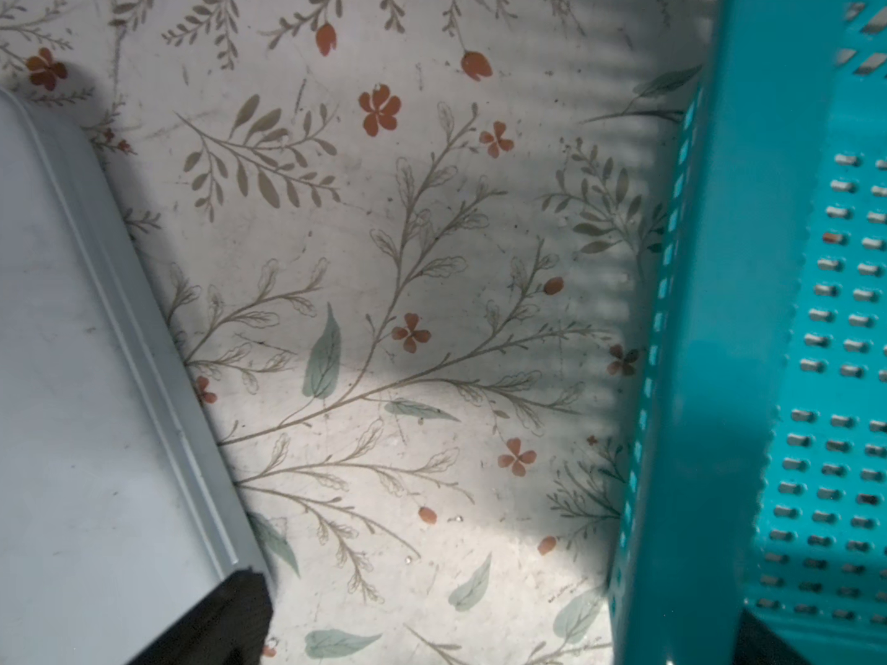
Quick one: lateral offset from the jaws to the teal basket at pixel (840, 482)?
Answer:
About 14 centimetres to the right, I think.
How far must the jaws travel forward to reach the level of the teal basket?
Answer:
5 centimetres in the pointing direction.
